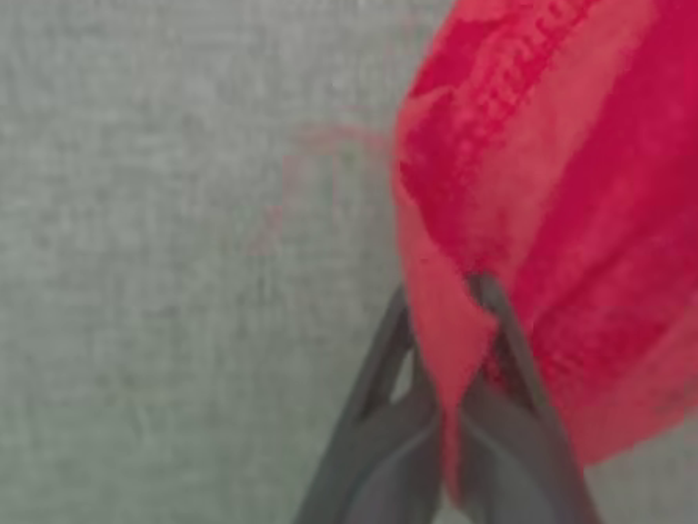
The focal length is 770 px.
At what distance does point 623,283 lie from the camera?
0.377 feet

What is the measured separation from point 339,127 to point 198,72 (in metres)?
0.02

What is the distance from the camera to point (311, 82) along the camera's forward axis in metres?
0.12

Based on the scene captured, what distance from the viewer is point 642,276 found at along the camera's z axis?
0.12 metres

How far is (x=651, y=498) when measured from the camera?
0.12 meters

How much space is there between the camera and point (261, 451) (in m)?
0.12

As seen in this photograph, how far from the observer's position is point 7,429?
0.382 ft

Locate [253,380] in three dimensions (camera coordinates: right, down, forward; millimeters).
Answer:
(-14, 17, 117)

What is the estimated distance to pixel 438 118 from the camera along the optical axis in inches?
4.50

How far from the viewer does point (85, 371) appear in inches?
4.58

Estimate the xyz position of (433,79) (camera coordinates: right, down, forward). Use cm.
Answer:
(1.3, -2.8, 11.5)

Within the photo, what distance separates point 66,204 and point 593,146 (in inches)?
3.01

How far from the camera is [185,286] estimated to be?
116mm

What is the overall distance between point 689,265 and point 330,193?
0.06 m

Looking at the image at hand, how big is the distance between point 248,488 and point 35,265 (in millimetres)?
44

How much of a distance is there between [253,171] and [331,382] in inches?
1.30

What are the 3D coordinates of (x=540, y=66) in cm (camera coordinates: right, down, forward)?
(2.8, -2.9, 11.2)

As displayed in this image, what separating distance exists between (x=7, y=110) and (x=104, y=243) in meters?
0.02
